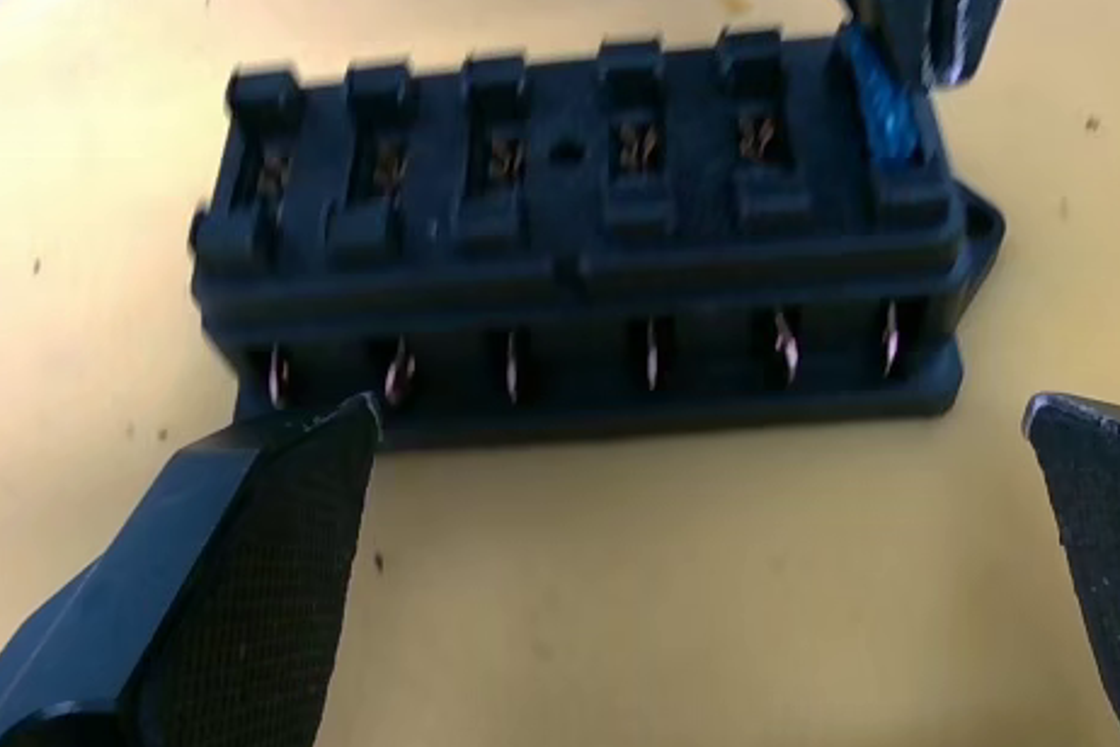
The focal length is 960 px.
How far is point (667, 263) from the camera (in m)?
0.106
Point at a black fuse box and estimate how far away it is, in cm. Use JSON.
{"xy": [626, 241], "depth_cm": 10.8}
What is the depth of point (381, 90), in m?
0.123
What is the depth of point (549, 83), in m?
0.127
